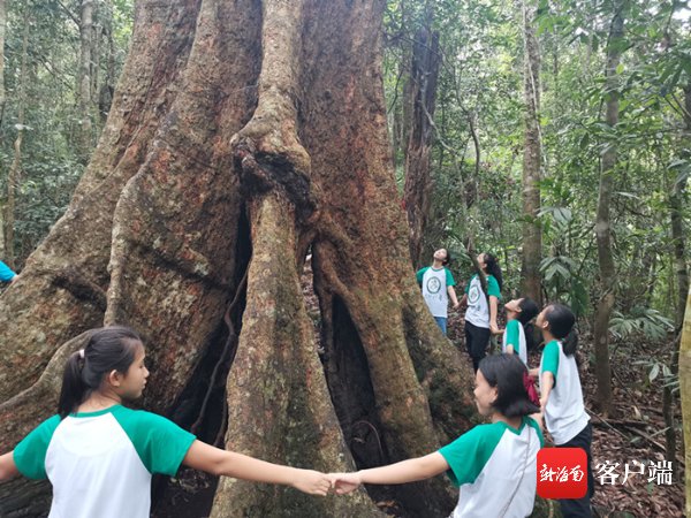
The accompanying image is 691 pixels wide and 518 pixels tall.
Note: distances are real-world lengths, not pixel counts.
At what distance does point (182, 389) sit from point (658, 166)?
292 inches

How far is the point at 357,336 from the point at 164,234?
1.92 m

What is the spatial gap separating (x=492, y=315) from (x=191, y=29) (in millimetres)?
4778

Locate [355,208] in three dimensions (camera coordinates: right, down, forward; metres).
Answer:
(0.09, -0.48, 4.91)

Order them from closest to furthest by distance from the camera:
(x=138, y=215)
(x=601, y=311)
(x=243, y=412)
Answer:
(x=243, y=412) → (x=138, y=215) → (x=601, y=311)

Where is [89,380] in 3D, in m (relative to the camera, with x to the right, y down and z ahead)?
(-0.93, 0.44, 1.87)

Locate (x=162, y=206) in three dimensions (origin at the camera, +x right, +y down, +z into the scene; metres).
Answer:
(-1.41, -0.41, 3.98)

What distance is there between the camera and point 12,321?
379 centimetres

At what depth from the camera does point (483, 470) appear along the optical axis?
2174 mm

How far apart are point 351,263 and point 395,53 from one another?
5132 mm

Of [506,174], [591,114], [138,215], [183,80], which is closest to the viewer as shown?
[138,215]

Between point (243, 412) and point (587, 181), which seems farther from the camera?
point (587, 181)

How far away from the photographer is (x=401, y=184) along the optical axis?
32.9ft

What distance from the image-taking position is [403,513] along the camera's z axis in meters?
4.16

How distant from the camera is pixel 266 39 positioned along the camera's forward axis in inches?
176

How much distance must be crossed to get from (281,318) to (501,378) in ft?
5.32

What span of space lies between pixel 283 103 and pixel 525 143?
5.42 meters

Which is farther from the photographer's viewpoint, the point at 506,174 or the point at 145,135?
the point at 506,174

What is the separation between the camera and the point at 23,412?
125 inches

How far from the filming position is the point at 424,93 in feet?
26.0

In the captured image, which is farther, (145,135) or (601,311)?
(601,311)

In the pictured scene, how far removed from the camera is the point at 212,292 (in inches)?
167

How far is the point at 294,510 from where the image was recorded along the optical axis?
9.64ft
